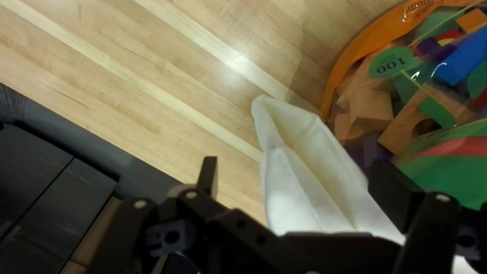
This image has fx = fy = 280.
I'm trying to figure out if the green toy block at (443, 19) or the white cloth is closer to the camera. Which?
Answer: Closer: the white cloth
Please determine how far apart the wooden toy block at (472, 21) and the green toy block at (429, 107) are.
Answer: Best guess: 7.9 centimetres.
